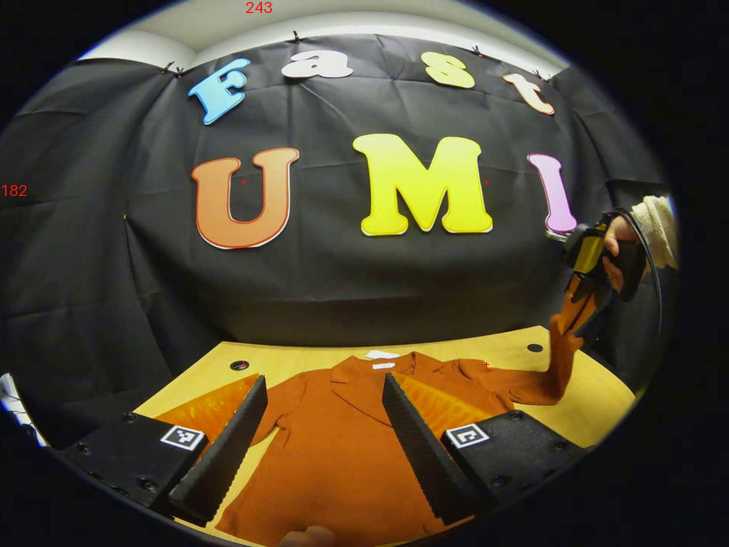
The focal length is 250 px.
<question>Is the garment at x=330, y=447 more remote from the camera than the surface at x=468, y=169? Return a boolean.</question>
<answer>False</answer>
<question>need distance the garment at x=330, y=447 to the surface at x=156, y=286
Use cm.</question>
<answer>Approximately 70.6 cm.</answer>
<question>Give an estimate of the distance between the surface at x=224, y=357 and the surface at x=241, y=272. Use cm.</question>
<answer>approx 29.7 cm</answer>
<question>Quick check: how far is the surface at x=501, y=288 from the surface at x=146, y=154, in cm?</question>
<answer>Just about 119.2 cm.</answer>
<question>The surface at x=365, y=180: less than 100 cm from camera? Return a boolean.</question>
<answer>True</answer>
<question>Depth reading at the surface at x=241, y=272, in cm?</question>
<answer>I'd estimate 57.7 cm.</answer>
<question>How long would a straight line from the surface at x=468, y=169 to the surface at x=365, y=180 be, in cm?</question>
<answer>Roughly 28.5 cm.</answer>
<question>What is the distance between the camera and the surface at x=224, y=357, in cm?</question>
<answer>Approximately 58.2 cm.</answer>
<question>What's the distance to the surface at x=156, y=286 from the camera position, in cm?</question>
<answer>Somewhere near 54.8 cm.</answer>
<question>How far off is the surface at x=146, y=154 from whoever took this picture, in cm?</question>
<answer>43.8 cm.</answer>
